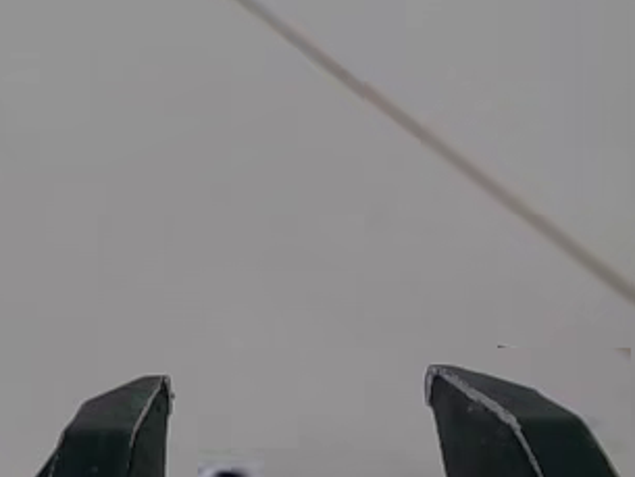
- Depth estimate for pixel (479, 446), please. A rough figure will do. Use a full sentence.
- The range from the camera to pixel (479, 446) is 8 centimetres.
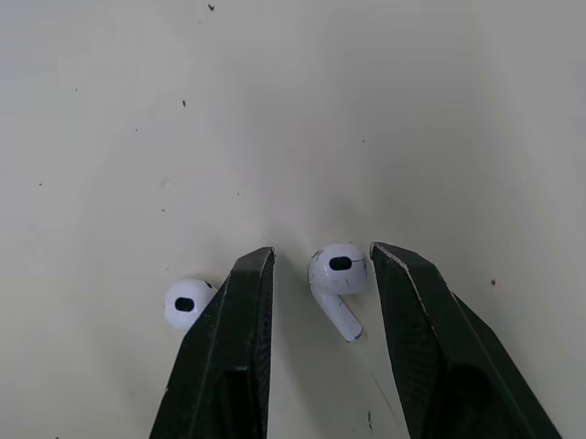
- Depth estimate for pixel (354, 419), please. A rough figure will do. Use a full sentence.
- The range from the camera to pixel (354, 419) is 10 centimetres.
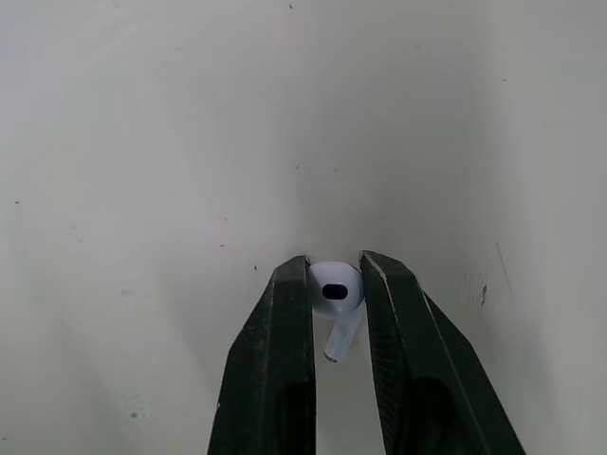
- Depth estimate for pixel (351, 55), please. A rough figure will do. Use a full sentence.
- The range from the camera to pixel (351, 55) is 10 centimetres.
